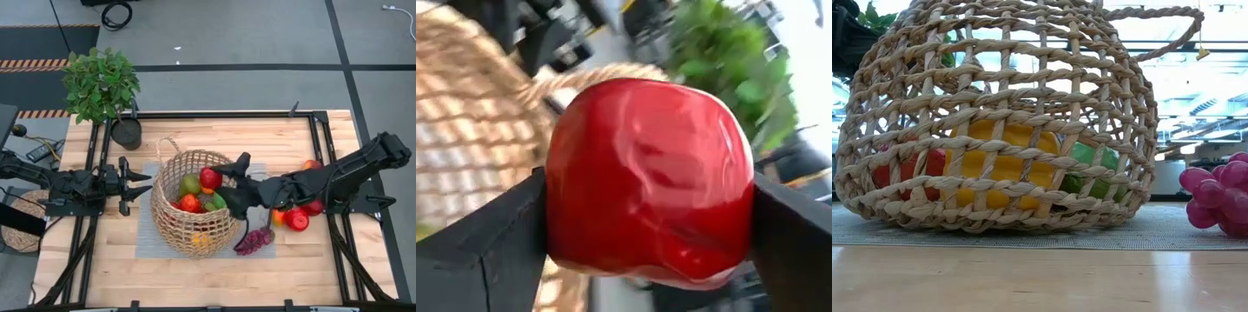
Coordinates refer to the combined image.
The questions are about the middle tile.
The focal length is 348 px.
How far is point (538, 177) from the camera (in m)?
0.096
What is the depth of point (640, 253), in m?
0.081
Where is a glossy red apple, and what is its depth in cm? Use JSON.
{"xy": [648, 181], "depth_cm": 8.2}
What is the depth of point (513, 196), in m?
0.083
